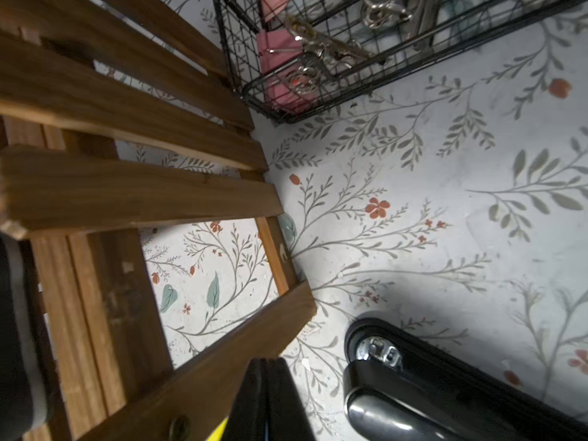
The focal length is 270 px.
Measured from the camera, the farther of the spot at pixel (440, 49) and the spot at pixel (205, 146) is the spot at pixel (440, 49).
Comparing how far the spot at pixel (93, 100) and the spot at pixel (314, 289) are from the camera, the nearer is the spot at pixel (93, 100).
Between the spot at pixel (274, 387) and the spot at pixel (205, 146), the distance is 122 mm.
